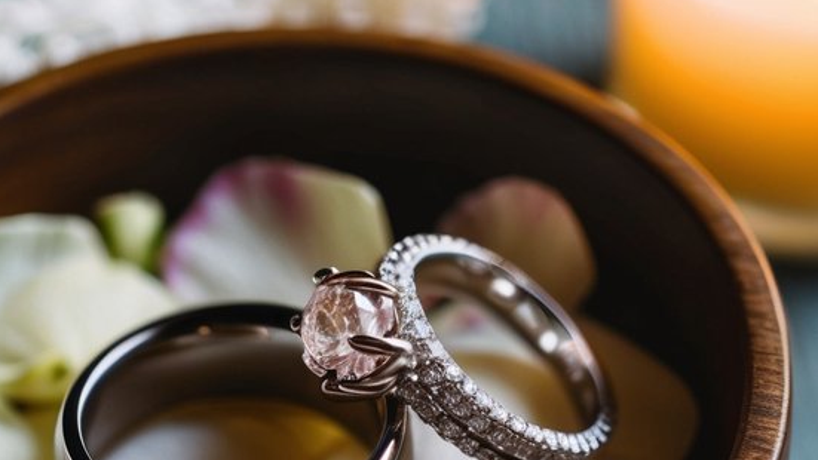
(1) Find the depth of the engagement ring. Give it in cm. Roughly is fine. Just the number.
Solution: 19
